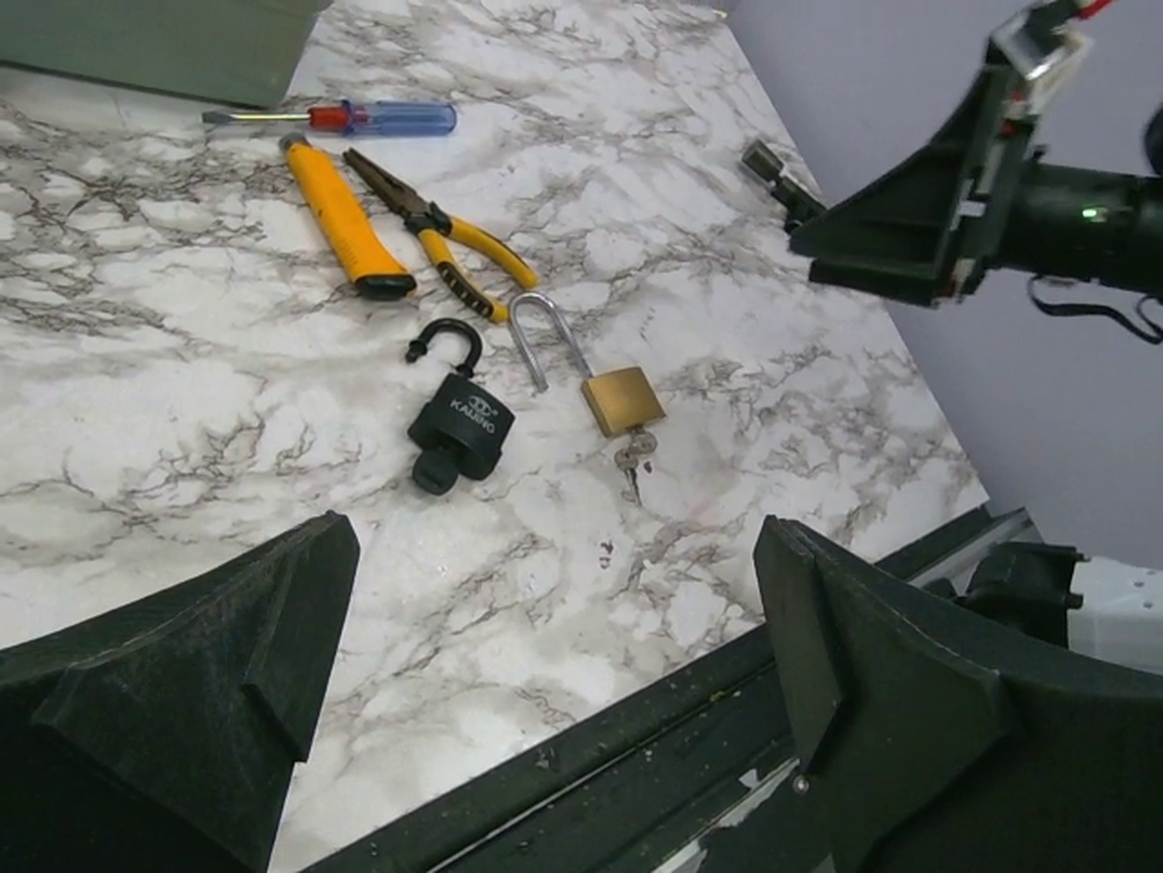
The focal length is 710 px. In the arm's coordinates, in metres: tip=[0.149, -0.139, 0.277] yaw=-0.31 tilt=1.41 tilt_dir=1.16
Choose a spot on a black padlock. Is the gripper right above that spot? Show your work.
Black padlock: at (462, 426)
Going straight down, the gripper lands at: (302, 711)
Offset right in the image ≈ 0.058 m
Offset up in the image ≈ 0.164 m
Image right, in the arm's axes = (cos(yaw), sin(yaw)) = (cos(-0.31), sin(-0.31)) = (0.952, -0.305)
Image up, in the arm's axes = (-sin(yaw), cos(yaw)) = (0.305, 0.952)
Move = offset right × image right + offset up × image up = 0.058 × (0.952, -0.305) + 0.164 × (0.305, 0.952) = (0.105, 0.138) m
New position = tip + move = (0.149, -0.139) + (0.105, 0.138) = (0.254, -0.001) m
Distance to move = √(0.105² + 0.138²) = 0.173 m
Lined up (within 0.02 m)? 0.173 ≥ 0.02, so no
